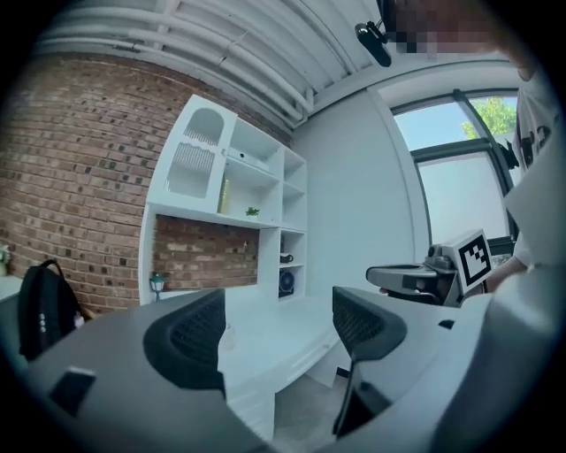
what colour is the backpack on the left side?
The backpack is black.
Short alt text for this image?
Gripper facing a white desk with shelves
If I drew a straight line from the point @ [287, 282] to the spot at [305, 142], how long would it be?
1412 millimeters
camera to the point @ [287, 282] distance pls
961 millimeters
How much distance separates the camera from the spot at [259, 276]?
978 millimeters
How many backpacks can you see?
There is one backpack.
What is the depth value of the spot at [308, 272]?
1052 millimeters
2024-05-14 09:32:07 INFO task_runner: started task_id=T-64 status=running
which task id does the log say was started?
T-64
